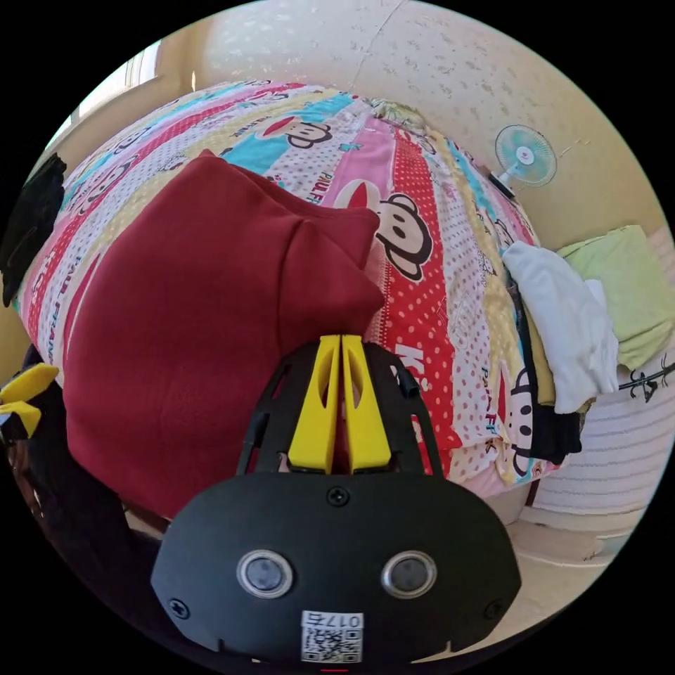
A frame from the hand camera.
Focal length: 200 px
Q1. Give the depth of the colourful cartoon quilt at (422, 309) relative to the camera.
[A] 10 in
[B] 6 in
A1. A

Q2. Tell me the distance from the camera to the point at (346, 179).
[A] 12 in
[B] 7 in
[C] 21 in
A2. A

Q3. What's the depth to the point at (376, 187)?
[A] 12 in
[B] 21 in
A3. A

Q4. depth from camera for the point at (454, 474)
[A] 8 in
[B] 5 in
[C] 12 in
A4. A

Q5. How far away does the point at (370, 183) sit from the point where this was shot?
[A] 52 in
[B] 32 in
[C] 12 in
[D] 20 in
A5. C

